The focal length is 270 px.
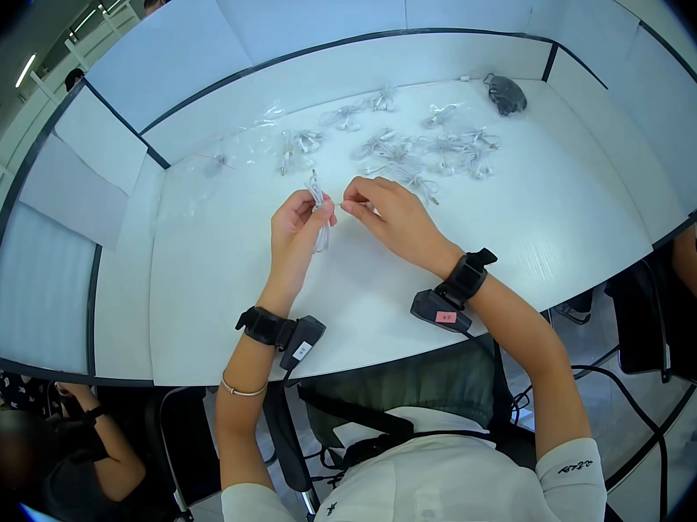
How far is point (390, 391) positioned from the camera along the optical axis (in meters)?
0.388

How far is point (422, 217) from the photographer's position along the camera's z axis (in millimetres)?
283

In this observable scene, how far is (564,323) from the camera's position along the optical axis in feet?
2.346

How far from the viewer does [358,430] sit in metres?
0.363

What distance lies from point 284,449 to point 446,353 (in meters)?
0.309

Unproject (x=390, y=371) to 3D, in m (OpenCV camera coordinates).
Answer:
(0.070, 0.182, 0.411)

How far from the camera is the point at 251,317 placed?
268mm

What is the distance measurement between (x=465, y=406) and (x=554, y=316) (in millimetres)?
676

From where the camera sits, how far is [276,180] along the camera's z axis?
41.9 cm

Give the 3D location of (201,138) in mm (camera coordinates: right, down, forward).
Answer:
(-323, -268, 480)

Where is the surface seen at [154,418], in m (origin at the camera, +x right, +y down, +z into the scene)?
(-0.438, 0.356, 0.404)

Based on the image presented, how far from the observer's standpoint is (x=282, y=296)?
275 mm

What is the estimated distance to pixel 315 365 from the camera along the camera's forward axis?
0.318m

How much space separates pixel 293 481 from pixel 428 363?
1.020 ft

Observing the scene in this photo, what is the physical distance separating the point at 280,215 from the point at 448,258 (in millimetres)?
189

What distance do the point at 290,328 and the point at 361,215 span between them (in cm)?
15.0

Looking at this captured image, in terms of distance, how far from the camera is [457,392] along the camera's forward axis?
0.370m
